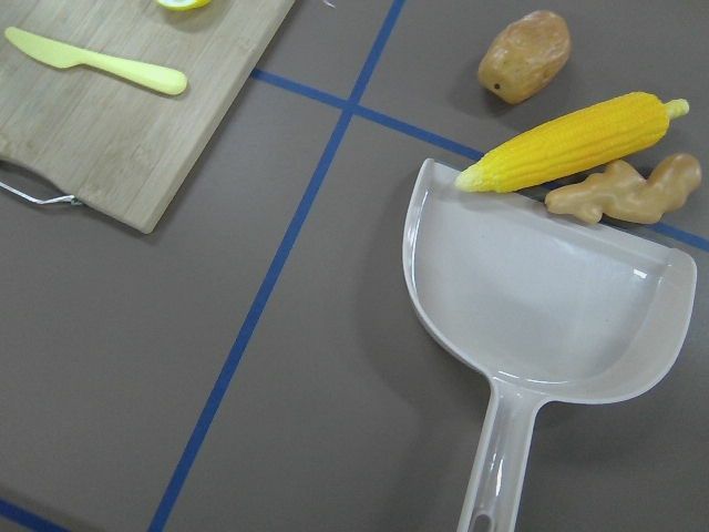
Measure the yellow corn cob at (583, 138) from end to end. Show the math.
True size ≈ 21.2 cm
Opposite edges: (455, 184), (686, 103)
Apparent size = √((686 - 455)² + (184 - 103)²) = 245 px
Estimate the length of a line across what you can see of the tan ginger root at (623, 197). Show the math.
True size ≈ 4.9 cm
Opposite edges: (620, 159), (626, 219)
Apparent size = √((626 - 620)² + (219 - 159)²) = 60 px
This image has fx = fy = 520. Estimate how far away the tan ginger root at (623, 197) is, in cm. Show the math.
Depth = focal length × true size / apparent size = 520 × 4.9 / 60 = 42.5 cm
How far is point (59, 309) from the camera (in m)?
0.411
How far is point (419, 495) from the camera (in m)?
0.385
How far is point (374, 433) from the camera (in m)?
0.395
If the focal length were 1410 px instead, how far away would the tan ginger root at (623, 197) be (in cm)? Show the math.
Depth = focal length × true size / apparent size = 1410 × 4.9 / 60 = 115.2 cm
